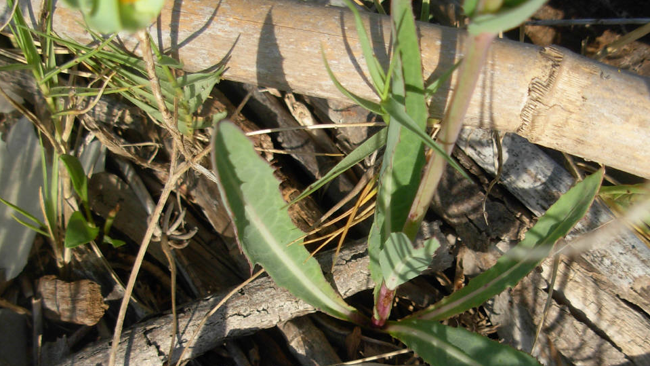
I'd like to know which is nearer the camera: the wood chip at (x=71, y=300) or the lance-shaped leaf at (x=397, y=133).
the lance-shaped leaf
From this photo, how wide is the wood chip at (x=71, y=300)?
~1.2 cm
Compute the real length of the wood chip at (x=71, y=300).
~2.0 cm
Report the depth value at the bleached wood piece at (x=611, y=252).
~16.1 cm
